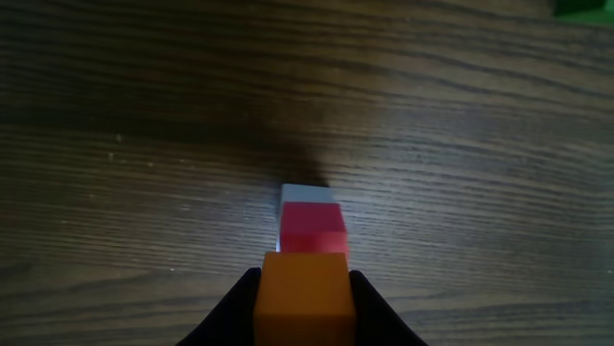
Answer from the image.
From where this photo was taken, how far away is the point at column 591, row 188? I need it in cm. 16.8 centimeters.
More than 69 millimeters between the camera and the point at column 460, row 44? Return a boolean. True
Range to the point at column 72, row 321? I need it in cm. 19.4 centimeters.
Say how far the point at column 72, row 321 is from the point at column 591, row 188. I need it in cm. 31.5 centimeters.
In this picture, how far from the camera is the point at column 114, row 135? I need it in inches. 6.1 inches.
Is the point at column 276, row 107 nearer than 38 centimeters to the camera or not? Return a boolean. True
